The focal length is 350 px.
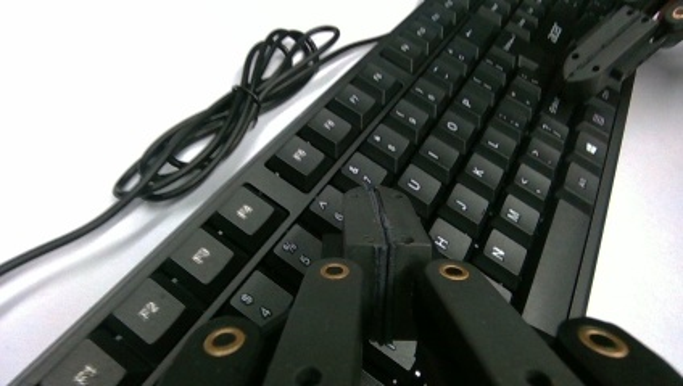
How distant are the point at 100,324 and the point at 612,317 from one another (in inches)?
7.02

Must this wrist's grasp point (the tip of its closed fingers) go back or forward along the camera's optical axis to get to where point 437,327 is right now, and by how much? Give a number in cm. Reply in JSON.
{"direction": "back", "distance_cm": 5.0}

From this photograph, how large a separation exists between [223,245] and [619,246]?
0.170 m

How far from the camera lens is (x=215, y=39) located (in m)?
0.185

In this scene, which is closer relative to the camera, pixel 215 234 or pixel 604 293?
pixel 215 234

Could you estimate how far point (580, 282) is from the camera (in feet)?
0.421

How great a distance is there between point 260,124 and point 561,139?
5.46 inches

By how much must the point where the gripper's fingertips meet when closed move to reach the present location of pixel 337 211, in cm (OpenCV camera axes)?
(-1.1, -0.1, 0.5)

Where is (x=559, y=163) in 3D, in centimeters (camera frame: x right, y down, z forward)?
(9.9, -1.4, 15.8)

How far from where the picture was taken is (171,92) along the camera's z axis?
0.528 feet

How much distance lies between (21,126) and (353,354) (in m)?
0.166

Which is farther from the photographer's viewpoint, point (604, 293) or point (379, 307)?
point (604, 293)

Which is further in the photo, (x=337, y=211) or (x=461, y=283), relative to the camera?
(x=337, y=211)

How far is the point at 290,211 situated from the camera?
119 mm

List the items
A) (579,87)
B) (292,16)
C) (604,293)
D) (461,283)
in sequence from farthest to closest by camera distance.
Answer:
1. (292,16)
2. (579,87)
3. (604,293)
4. (461,283)

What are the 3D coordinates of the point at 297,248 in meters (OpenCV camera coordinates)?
(-0.014, 0.017, 0.109)

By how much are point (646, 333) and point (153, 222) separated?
19.4 cm

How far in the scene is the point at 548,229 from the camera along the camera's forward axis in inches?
5.25

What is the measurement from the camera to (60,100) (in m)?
0.149

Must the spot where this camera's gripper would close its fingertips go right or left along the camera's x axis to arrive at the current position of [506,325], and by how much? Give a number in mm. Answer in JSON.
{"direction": "right", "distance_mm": 16}

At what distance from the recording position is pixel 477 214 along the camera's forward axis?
0.129 meters

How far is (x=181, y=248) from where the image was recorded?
103mm

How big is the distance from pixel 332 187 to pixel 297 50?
96 millimetres

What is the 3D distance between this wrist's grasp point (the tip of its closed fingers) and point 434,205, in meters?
0.031

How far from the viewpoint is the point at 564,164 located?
6.14 inches

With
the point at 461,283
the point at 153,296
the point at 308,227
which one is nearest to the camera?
the point at 461,283

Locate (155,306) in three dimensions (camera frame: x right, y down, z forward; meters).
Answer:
(-0.050, 0.031, 0.094)
